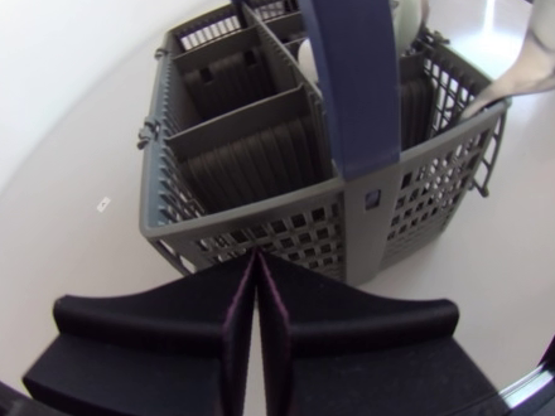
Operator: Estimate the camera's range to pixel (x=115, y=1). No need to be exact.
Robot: 47 centimetres.
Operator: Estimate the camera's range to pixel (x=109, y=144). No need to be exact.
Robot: 35 centimetres.
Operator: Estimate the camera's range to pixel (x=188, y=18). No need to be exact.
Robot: 61 centimetres.
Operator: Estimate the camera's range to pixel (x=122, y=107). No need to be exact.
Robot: 40 centimetres.
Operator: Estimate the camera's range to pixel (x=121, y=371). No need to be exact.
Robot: 4 centimetres.
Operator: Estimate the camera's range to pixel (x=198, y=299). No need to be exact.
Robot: 6 centimetres.
